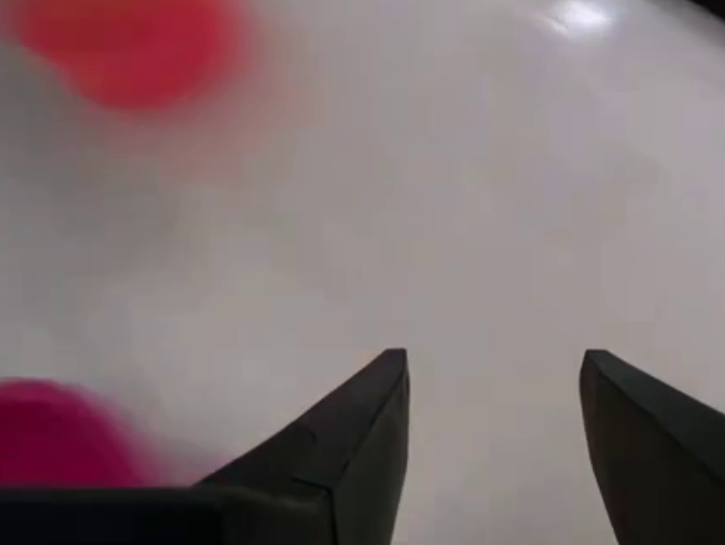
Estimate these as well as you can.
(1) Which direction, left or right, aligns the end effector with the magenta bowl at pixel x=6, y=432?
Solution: Left
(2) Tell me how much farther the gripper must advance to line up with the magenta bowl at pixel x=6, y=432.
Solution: 5.3 cm
